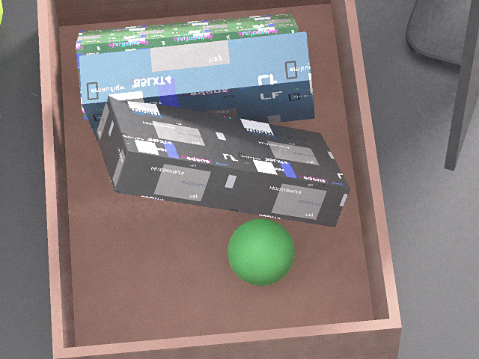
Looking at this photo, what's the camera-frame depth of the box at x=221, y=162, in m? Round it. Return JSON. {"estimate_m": 1.4}
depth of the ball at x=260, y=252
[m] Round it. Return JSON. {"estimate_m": 1.5}
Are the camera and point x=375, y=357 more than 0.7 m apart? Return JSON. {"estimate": true}
